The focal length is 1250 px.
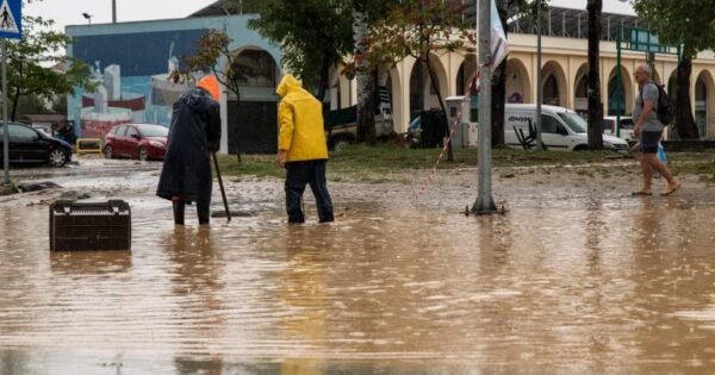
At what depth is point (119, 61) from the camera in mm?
61969

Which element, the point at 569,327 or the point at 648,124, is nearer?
the point at 569,327

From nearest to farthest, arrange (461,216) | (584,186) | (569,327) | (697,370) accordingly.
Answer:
(697,370)
(569,327)
(461,216)
(584,186)

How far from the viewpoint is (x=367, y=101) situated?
1375 inches

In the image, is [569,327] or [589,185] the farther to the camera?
[589,185]

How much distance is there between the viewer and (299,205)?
12617 mm

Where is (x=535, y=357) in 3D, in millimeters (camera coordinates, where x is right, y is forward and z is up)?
(766, 5363, -733)

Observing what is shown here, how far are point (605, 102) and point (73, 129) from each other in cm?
3335

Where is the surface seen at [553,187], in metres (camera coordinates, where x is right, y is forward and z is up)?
(2.94, 18.70, 0.00)

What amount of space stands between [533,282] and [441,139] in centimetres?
3244

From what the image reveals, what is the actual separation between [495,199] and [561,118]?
2706 cm

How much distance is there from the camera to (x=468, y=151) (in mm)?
32469

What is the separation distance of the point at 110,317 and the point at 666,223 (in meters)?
6.72

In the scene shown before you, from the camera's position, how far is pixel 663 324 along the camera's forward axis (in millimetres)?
6125

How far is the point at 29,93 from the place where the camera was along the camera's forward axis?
41.8m

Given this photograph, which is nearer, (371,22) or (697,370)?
(697,370)

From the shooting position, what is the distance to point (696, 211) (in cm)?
1316

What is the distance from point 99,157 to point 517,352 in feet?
142

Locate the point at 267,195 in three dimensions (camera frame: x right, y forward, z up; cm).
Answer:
(-129, 1783, -12)

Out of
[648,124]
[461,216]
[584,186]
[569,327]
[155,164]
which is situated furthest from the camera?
[155,164]

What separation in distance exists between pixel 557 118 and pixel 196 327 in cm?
3720

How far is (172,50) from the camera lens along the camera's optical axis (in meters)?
60.3

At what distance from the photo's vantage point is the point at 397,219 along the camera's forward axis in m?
13.0
